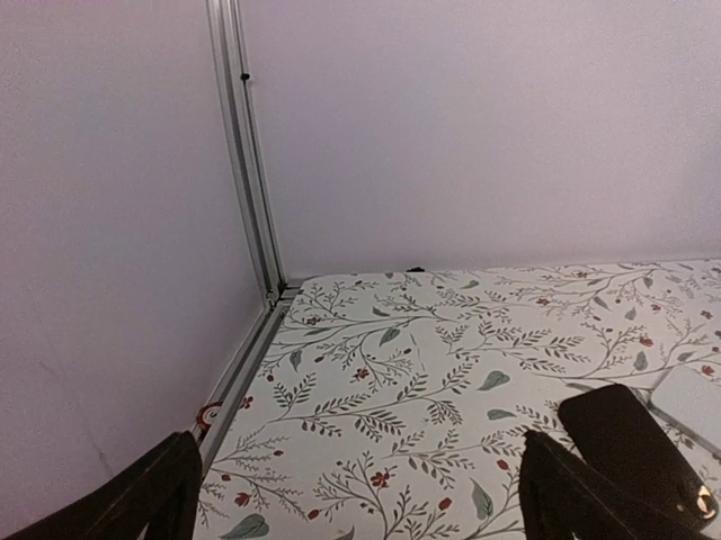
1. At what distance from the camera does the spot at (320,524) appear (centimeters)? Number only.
20.6
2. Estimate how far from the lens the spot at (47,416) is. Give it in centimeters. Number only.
17.9
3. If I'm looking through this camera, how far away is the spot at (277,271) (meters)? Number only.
0.543
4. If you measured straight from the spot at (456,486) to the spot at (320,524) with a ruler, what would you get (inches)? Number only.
3.6
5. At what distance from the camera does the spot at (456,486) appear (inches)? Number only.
8.7
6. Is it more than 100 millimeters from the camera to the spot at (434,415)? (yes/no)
Yes
